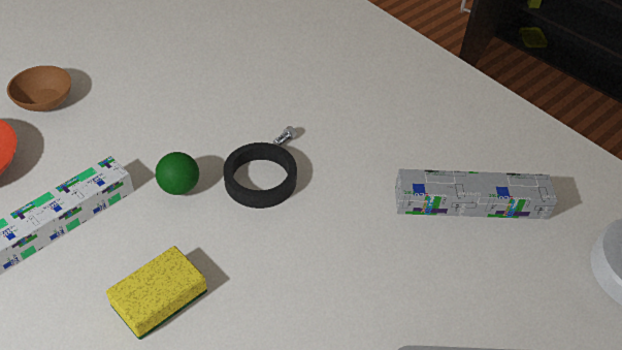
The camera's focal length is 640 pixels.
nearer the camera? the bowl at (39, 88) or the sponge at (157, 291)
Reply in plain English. The sponge sits closer.
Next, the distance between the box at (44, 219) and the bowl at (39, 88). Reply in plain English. 28.9 centimetres
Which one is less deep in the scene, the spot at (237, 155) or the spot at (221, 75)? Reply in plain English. The spot at (237, 155), I think.
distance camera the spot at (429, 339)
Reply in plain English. That's 71.6 centimetres.
